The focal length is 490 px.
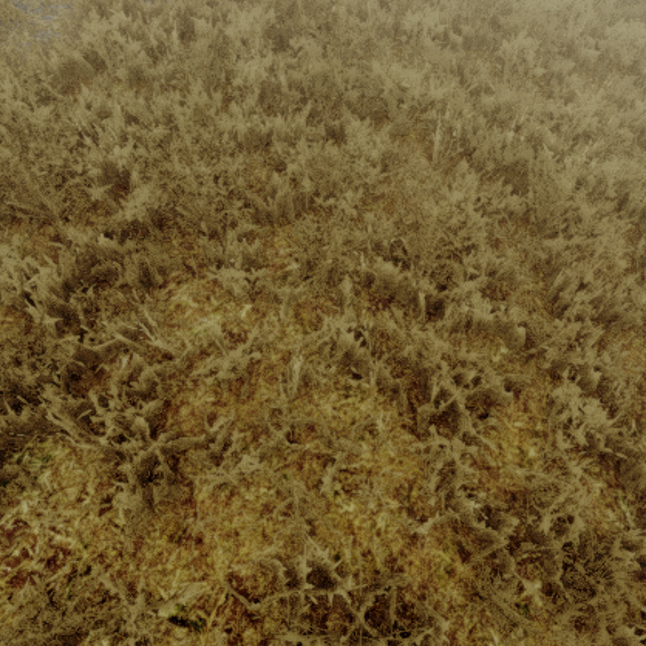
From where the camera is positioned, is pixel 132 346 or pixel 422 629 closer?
pixel 422 629

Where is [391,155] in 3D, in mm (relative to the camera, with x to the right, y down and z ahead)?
(591, -1431, 4010)

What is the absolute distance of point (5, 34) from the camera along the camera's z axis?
443 centimetres

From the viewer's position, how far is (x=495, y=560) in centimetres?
293

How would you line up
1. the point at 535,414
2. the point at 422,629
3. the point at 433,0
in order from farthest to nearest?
1. the point at 433,0
2. the point at 535,414
3. the point at 422,629

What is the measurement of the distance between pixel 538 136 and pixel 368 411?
2.89m

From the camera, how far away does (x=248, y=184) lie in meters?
4.03

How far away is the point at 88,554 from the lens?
114 inches

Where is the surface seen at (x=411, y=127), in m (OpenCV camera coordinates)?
(0.79, -1.74, 4.13)

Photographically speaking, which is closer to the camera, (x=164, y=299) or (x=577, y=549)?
(x=577, y=549)

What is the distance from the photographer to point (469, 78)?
15.0 feet

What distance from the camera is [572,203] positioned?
3.49 m

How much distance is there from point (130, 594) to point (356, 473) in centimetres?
124

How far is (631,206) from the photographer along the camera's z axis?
3791 mm

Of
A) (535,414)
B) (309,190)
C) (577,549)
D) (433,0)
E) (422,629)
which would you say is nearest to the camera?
(422,629)

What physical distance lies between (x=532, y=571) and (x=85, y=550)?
2413mm

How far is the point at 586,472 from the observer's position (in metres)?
3.15

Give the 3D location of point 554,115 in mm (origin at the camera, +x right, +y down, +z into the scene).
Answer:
(2166, -1943, 4187)

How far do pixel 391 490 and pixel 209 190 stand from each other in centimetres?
229

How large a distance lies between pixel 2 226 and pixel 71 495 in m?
1.94

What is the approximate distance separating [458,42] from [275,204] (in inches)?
115

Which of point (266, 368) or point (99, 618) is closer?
point (99, 618)

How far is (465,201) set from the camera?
12.0 feet
